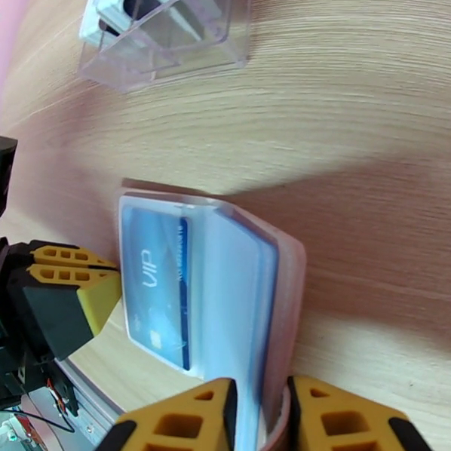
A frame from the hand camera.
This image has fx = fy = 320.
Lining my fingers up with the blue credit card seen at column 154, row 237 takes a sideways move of 5.6 centimeters left.
